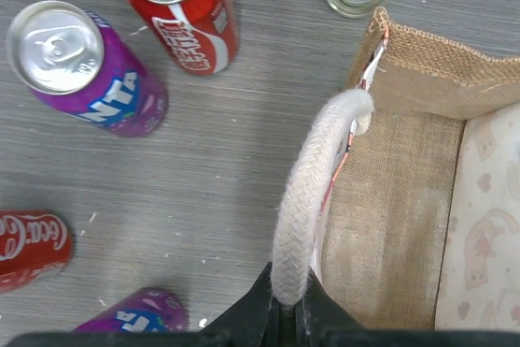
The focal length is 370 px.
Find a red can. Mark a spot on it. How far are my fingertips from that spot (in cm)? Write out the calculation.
Where the fingertips would meet: pixel (288, 271), depth ≈ 14.9 cm
Red can: pixel (35, 238), depth ≈ 27.7 cm
Forward = object depth - fingertip depth = 27.7 - 14.9 = 12.8 cm
Right of the fingertips ≈ -19.5 cm
Down from the fingertips ≈ -1.0 cm
Distance = √(forward² + right² + down²) = √(12.8² + (-19.5)² + (-1.0)²) = 23.3 cm
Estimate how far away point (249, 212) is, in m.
0.337
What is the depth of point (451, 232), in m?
0.326
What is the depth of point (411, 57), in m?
0.211
